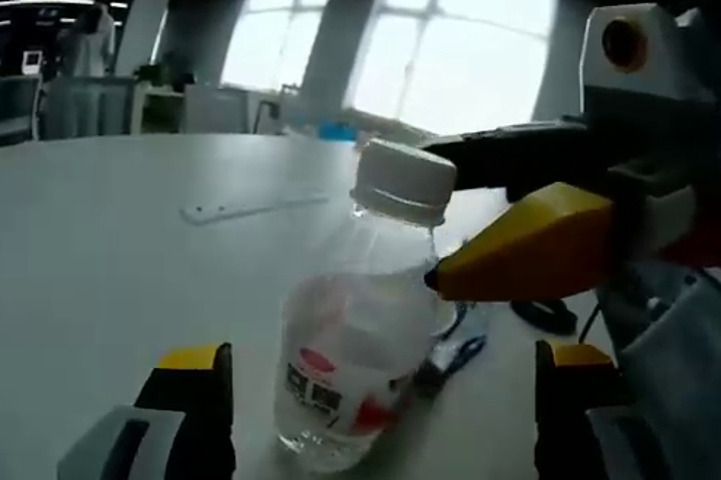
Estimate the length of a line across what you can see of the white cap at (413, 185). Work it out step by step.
True size ≈ 3.0 cm
Opposite edges: (356, 169), (450, 196)
Apparent size = √((450 - 356)² + (196 - 169)²) = 98 px
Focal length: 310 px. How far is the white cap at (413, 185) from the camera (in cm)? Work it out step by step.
Distance = focal length × true size / apparent size = 310 × 3.0 / 98 = 9.5 cm
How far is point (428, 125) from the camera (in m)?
2.59
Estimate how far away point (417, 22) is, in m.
2.44
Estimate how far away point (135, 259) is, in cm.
24.7
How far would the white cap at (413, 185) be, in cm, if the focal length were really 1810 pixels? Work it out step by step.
Distance = focal length × true size / apparent size = 1810 × 3.0 / 98 = 55.4 cm
